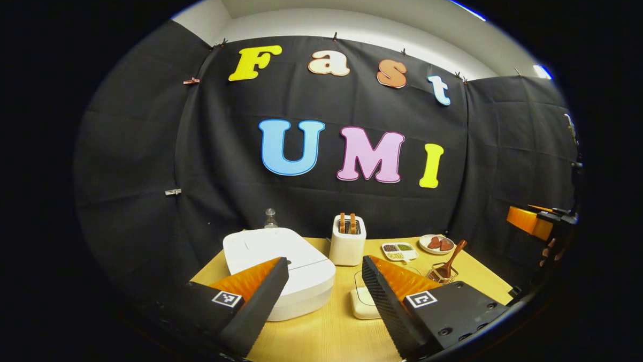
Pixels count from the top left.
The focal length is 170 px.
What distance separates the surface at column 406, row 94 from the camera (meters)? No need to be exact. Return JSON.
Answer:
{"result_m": 0.76}
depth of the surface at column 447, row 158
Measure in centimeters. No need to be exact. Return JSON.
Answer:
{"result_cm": 77}
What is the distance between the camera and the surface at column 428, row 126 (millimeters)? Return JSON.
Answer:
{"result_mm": 754}
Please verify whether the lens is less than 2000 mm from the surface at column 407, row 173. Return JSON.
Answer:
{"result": true}
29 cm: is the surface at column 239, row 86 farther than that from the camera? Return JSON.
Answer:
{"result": true}
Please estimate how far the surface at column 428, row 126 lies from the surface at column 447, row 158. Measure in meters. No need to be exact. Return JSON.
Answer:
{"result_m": 0.23}
